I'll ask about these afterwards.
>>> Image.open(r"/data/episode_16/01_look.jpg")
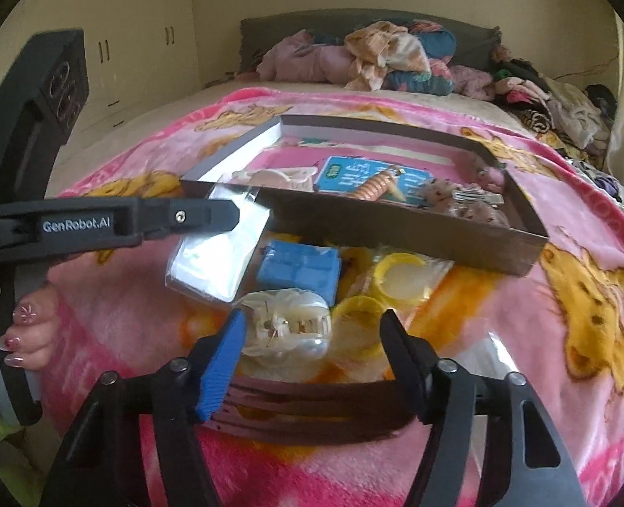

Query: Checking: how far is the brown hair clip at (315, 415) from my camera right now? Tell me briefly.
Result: Looks like 102 millimeters.
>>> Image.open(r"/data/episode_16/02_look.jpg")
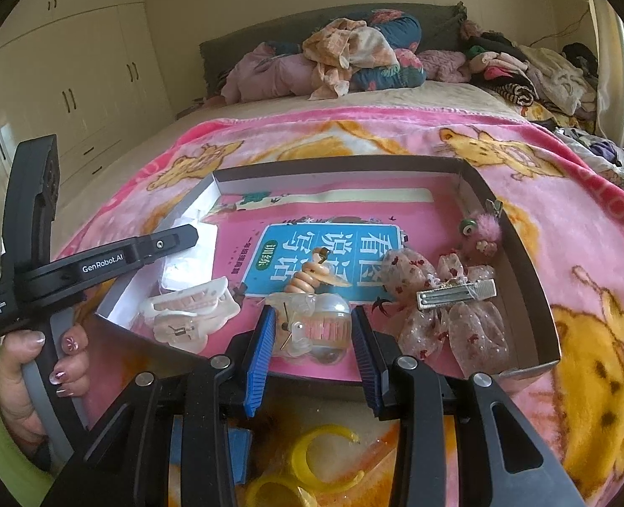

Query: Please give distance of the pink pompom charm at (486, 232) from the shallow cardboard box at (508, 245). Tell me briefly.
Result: Best guess: 21 millimeters.
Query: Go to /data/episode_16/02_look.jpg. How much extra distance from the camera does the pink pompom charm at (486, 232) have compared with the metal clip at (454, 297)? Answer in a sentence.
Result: The pink pompom charm at (486, 232) is farther by 28 millimeters.
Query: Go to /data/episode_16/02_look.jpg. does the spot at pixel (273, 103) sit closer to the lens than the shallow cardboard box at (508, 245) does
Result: No
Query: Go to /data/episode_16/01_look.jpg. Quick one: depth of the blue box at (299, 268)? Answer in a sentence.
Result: The blue box at (299, 268) sits about 139 millimeters away.
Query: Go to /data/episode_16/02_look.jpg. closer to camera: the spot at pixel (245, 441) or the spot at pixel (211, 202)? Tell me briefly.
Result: Should be the spot at pixel (245, 441).
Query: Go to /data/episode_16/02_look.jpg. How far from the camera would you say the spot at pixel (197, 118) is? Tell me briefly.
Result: Depth: 1225 millimeters.
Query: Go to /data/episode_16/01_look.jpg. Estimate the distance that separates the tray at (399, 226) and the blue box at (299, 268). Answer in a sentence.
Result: They're about 72 millimeters apart.
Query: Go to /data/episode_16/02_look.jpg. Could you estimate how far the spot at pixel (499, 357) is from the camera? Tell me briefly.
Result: Somewhere near 96 millimeters.
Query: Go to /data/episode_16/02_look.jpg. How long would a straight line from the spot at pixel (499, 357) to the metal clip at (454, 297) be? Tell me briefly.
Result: Straight line: 42 millimeters.
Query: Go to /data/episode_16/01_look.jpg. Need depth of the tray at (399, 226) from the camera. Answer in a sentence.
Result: The camera is 161 millimeters from the tray at (399, 226).
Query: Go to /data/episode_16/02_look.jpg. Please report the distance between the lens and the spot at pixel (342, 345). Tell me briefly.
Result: 113 millimeters or so.
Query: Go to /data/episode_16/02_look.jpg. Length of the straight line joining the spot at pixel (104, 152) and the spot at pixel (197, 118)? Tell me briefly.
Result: Looks like 1315 millimeters.
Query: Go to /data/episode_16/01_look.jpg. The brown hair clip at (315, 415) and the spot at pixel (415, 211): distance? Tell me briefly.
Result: Roughly 127 millimeters in a straight line.
